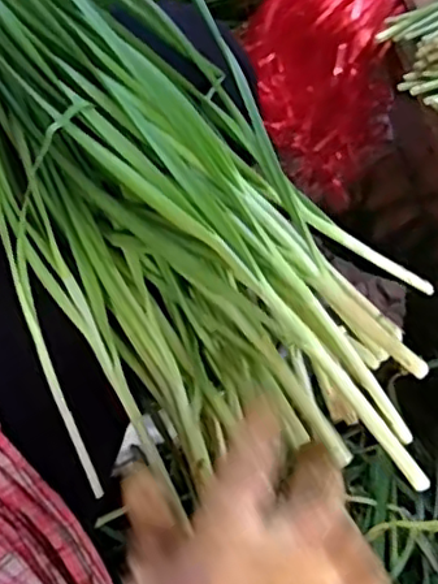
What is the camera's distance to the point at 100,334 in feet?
1.122

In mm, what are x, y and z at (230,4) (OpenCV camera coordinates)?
(12, -302, 753)

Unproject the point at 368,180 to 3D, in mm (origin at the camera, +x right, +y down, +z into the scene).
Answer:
(173, -130, 845)

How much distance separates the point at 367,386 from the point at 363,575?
6.9 centimetres

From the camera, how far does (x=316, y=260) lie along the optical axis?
30.7 centimetres

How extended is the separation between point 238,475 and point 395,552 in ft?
0.878

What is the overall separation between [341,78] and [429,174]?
14.80 inches

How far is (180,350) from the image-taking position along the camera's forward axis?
34.3cm

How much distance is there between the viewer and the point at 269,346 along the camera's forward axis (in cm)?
33.0

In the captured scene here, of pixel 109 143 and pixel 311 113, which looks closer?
pixel 109 143

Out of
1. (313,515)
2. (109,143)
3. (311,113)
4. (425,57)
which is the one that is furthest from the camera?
(311,113)

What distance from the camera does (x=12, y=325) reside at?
1.260 ft

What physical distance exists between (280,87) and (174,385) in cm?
30.5

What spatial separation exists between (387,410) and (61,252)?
0.524 feet

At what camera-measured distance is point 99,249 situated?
34.5 cm

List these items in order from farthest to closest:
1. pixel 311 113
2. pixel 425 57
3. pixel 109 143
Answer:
pixel 311 113 → pixel 425 57 → pixel 109 143

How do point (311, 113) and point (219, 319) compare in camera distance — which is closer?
point (219, 319)

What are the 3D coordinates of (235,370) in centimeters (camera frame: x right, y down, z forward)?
(0.8, 3.5, 34.0)

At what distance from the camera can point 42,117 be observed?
32.6 cm

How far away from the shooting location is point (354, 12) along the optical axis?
489 millimetres

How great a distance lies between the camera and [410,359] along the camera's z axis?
11.80 inches

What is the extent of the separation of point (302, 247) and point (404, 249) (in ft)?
1.821
